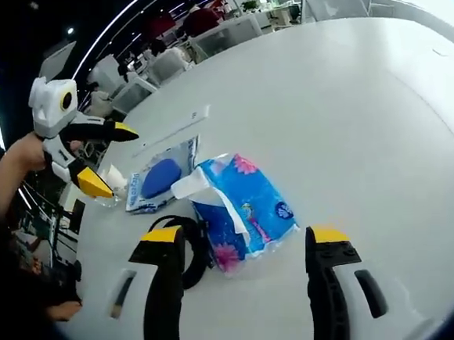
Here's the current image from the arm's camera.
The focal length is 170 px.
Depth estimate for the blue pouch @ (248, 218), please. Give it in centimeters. Roughly 17.2 centimeters.
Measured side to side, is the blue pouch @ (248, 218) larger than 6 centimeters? Yes.
